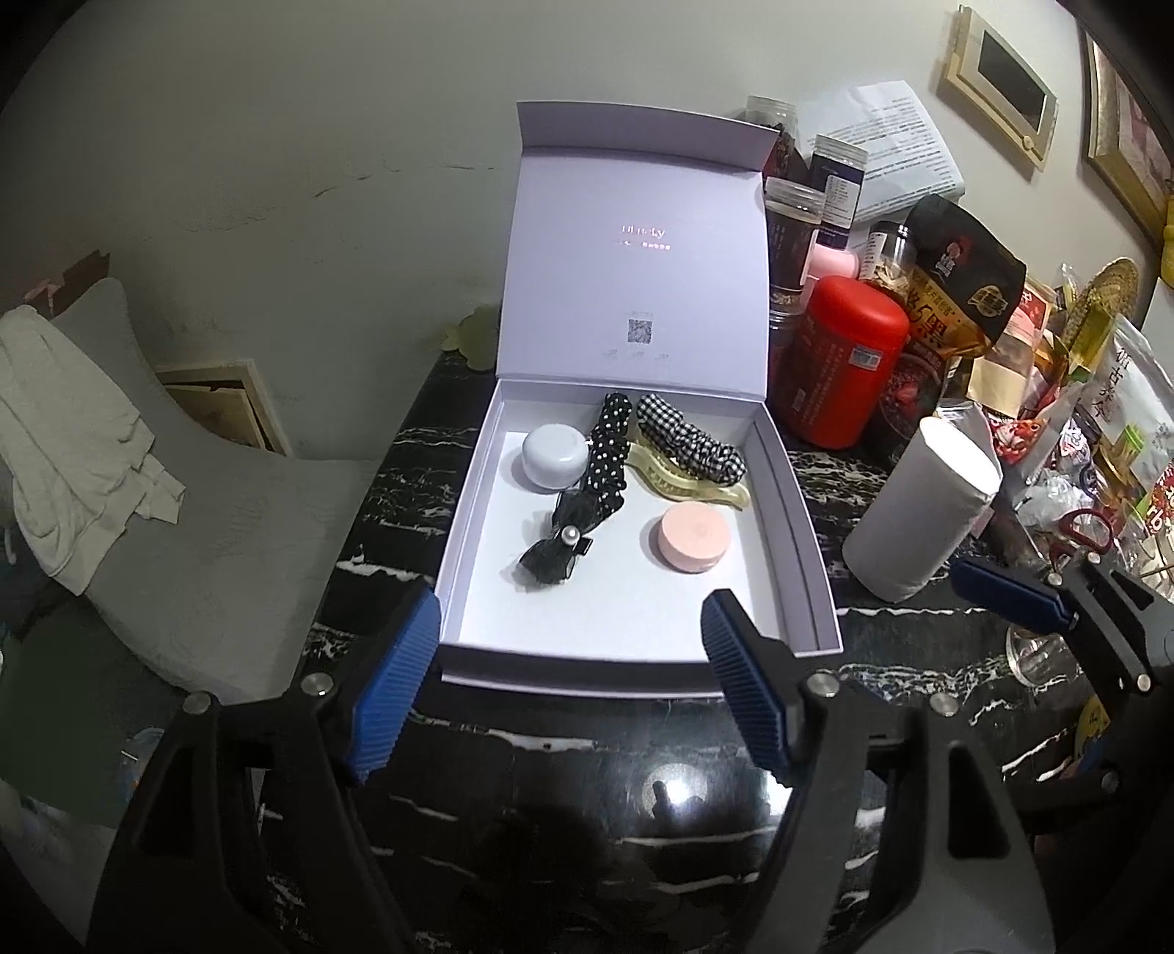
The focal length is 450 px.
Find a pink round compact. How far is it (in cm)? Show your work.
Position in the image: (695, 534)
Opposite edges: (667, 510), (718, 561)
Apparent size = sqrt((718 - 667)**2 + (561 - 510)**2) = 72 px
True size ~ 5.0 cm
Distance = focal length * true size / apparent size = 450 * 5.0 / 72 = 31.2 cm
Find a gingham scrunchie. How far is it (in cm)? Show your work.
Position in the image: (695, 452)
Opposite edges: (636, 409), (740, 479)
Apparent size = sqrt((740 - 636)**2 + (479 - 409)**2) = 125 px
True size ~ 9.5 cm
Distance = focal length * true size / apparent size = 450 * 9.5 / 125 = 34.2 cm
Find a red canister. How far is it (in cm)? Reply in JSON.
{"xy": [850, 339], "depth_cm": 31.8}
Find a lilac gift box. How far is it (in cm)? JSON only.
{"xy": [637, 240], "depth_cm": 33.7}
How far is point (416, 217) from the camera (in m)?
0.49
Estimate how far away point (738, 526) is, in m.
0.33
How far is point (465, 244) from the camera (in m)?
0.51
